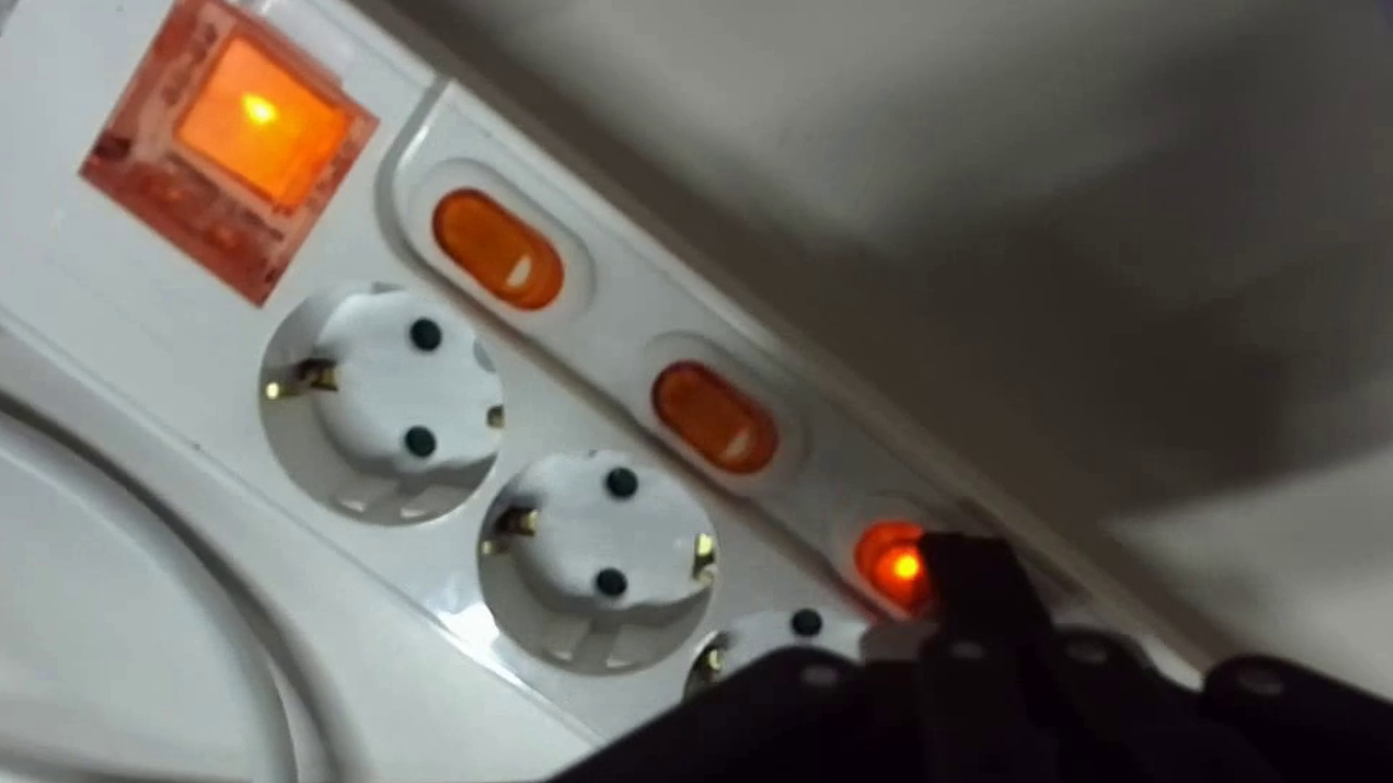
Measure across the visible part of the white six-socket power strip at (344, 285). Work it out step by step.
Real size ≈ 15.6 cm
Endpoints: (3, 35), (835, 646)
Size in the image = √((835 − 3)² + (646 − 35)²) = 1032 px
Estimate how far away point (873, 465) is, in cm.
16.9
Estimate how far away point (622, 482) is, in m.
0.183
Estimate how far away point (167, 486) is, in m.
0.212
